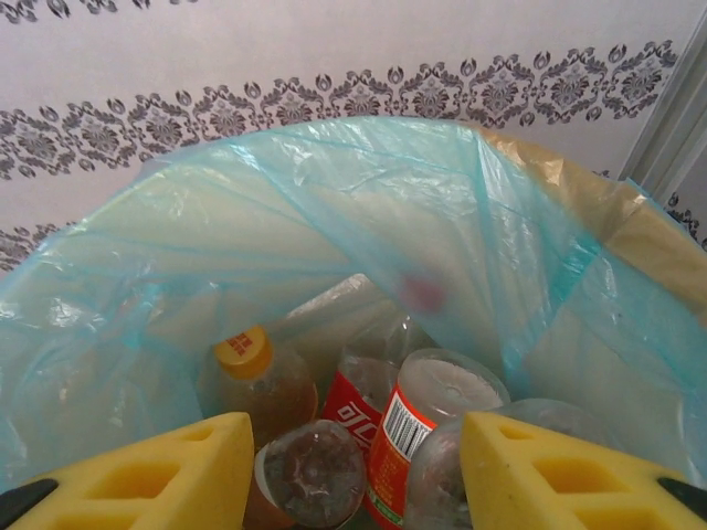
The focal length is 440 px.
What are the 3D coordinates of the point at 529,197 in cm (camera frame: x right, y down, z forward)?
(7.7, -3.2, 19.1)

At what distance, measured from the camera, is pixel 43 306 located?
164mm

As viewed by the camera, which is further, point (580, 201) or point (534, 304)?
point (534, 304)

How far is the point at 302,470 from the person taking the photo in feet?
0.733

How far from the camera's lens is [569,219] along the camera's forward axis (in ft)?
0.594

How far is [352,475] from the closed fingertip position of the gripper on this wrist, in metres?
0.151

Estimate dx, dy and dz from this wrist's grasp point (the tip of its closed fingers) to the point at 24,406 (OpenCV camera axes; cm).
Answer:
(-11.6, 1.3, 5.7)

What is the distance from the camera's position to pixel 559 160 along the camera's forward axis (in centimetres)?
18.1

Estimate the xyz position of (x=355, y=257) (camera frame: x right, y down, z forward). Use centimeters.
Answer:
(0.1, -0.7, 24.7)

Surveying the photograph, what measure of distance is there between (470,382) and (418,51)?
0.258 meters

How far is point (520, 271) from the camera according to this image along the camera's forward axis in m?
0.210

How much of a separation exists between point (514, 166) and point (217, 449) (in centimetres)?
16.7

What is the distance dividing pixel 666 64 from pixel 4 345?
0.477 metres

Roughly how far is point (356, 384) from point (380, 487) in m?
0.068

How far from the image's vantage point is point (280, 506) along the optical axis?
20.9 cm

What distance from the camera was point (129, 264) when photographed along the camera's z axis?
18.8 centimetres

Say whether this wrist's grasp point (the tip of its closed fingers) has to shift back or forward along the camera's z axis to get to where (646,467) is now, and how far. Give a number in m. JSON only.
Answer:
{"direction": "back", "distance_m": 0.027}

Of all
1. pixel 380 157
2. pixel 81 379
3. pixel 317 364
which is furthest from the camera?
pixel 317 364

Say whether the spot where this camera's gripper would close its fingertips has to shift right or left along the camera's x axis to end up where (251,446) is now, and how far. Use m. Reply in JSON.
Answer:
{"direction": "left", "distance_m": 0.023}

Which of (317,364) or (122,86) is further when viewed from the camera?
(122,86)

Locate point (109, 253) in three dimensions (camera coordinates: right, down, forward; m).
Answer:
(-0.103, -0.007, 0.182)

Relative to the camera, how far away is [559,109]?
1.269ft

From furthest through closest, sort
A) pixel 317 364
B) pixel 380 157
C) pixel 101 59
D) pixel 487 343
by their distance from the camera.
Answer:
pixel 101 59, pixel 317 364, pixel 487 343, pixel 380 157

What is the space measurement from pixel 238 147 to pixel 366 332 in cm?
13.7

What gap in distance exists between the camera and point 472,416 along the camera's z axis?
86mm

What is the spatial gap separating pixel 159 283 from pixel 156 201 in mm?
37

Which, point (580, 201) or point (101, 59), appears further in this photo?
point (101, 59)
